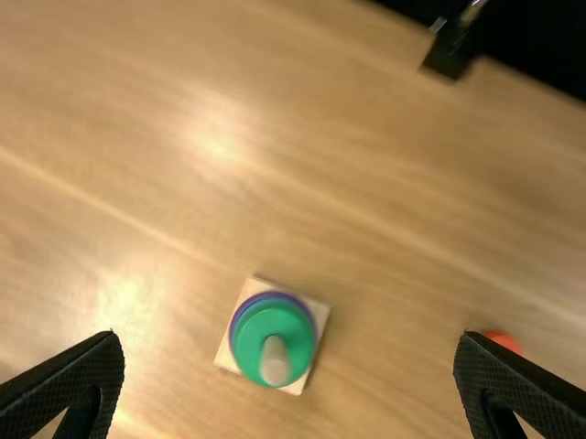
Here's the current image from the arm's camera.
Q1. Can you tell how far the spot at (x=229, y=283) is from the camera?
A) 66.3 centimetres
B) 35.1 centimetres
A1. B

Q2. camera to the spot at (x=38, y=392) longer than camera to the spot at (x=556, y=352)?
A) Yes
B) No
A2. B

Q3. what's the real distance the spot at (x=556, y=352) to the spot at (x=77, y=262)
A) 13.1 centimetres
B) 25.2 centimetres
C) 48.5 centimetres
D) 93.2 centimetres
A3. C

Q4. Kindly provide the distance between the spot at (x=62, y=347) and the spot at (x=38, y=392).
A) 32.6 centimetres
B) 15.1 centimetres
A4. A

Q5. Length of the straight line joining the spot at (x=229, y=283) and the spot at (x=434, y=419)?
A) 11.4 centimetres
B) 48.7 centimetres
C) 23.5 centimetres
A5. C

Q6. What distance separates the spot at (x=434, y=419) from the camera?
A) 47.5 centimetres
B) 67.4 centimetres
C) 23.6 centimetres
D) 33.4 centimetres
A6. D

